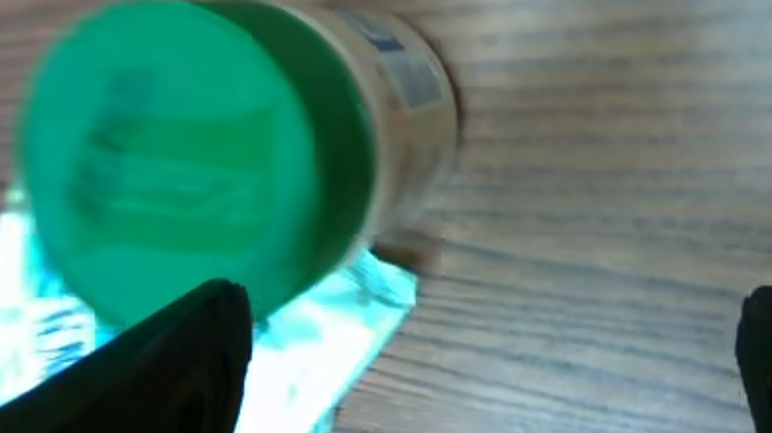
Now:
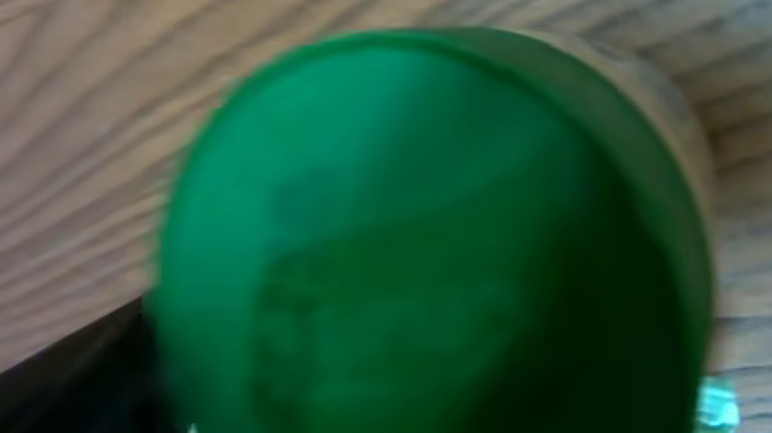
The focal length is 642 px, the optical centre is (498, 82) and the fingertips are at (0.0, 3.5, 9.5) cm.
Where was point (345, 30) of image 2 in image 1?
out of view
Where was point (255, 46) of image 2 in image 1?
out of view
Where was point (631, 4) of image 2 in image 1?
[440, 4]
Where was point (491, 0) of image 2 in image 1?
out of view
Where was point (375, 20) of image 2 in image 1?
out of view
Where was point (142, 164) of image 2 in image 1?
out of view
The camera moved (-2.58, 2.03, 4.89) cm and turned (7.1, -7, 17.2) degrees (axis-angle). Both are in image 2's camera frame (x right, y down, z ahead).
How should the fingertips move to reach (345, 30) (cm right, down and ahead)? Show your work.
Match in image 1: out of view, so can't triangulate
Estimated depth ≈ 16.5 cm
Right of the camera = (x − centre x) × depth / focal length = (345 − 498) × 16.5 / 642 = -3.9 cm
Down from the camera = (y − centre y) × depth / focal length = (30 − 82) × 16.5 / 642 = -1.3 cm
Offset = (right, down, depth) − fingertips = (-3.9, -1.3, 16.5) − (0.0, 3.5, 9.5) = (-3.9, -4.8, 7.0) cm
Would closing now pinch that exact spot? no
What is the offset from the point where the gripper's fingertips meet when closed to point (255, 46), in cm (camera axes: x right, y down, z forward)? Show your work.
Match in image 1: out of view, so can't triangulate
Estimated depth ≈ 17.5 cm
Right of the camera = (x − centre x) × depth / focal length = (255 − 498) × 17.5 / 642 = -6.6 cm
Down from the camera = (y − centre y) × depth / focal length = (46 − 82) × 17.5 / 642 = -1.0 cm
Offset = (right, down, depth) − fingertips = (-6.6, -1.0, 17.5) − (0.0, 3.5, 9.5) = (-6.6, -4.5, 8.0) cm
Would closing now pinch that exact spot? no
